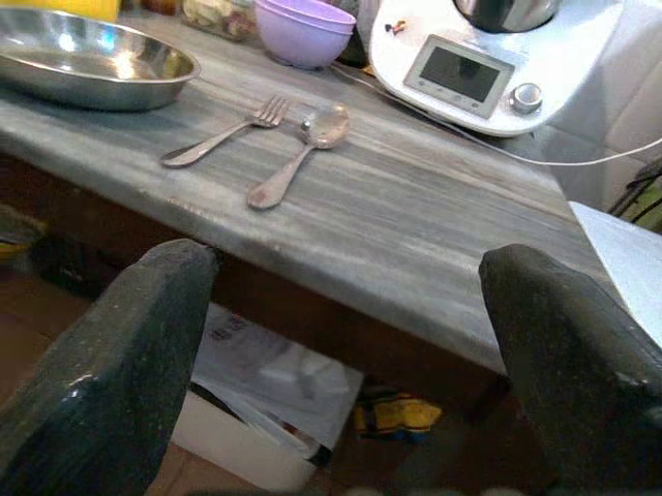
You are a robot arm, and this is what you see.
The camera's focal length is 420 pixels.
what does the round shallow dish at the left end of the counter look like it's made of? it looks like it's made of shiny metal, probably stainless steel.
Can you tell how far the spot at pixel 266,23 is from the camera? 0.574 m
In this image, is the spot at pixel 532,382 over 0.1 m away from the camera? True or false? False
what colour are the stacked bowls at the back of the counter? the stacked bowls are light purple.
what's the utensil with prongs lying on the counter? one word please fork
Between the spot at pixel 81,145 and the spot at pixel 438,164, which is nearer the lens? The spot at pixel 81,145
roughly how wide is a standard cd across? about 12 cm
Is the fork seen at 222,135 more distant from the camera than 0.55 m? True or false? False
